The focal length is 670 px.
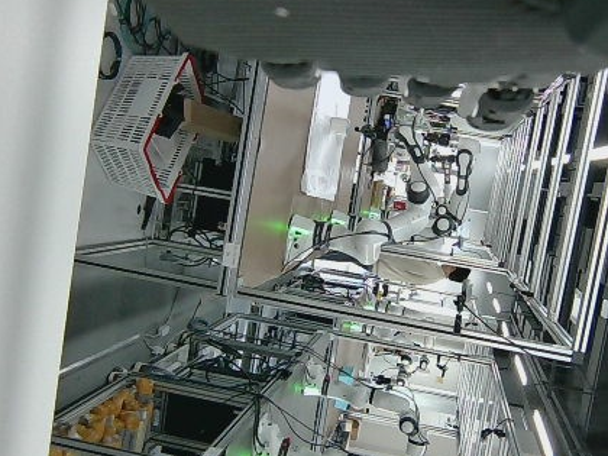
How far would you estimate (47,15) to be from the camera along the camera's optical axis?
99.6 centimetres

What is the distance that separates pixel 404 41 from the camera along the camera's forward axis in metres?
0.105

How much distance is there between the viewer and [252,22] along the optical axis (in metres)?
0.108

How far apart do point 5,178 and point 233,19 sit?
3.183 ft

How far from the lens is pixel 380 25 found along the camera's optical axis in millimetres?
101

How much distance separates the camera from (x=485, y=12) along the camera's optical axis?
9.5cm

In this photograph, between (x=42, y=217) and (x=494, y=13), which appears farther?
(x=42, y=217)

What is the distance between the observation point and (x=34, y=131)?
3.320 ft

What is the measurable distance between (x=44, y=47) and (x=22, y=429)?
577 millimetres

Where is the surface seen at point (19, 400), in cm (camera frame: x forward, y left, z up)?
(106.2, 43.1, -26.3)

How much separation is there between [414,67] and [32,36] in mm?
987

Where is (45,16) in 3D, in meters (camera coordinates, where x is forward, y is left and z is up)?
(0.994, 0.363, 0.299)

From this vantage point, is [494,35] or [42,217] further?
[42,217]

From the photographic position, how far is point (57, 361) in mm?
1117

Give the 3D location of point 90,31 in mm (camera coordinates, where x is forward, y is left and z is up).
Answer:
(1063, 323, 300)

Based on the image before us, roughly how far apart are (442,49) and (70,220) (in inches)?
41.64

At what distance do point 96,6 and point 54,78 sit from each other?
0.136 metres

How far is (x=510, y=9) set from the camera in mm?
93

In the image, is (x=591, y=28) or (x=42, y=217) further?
(x=42, y=217)

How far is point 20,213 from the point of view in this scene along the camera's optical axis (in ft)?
3.333
